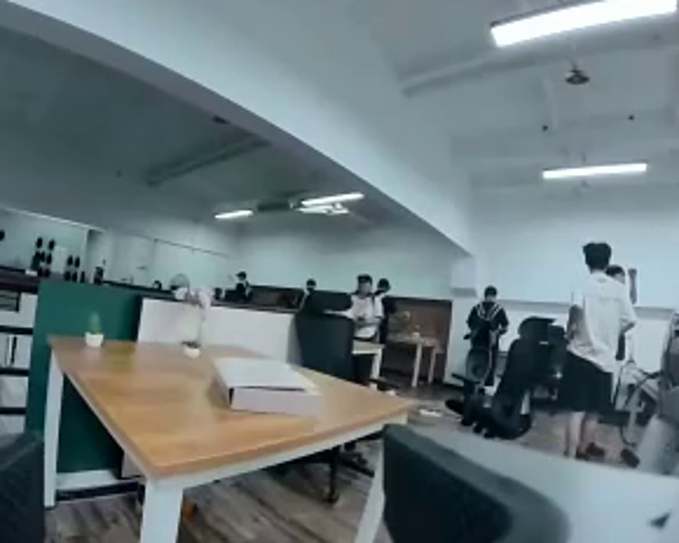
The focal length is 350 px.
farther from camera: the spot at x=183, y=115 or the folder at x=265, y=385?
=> spot at x=183, y=115
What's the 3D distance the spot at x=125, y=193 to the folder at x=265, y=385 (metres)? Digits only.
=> 6.60
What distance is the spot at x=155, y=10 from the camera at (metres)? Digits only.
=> 1.42
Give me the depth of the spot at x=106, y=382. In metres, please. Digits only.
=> 0.75
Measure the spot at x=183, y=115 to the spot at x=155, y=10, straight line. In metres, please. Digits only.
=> 3.26
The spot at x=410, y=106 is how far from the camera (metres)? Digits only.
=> 3.98
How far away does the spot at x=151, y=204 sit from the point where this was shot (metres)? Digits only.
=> 6.33
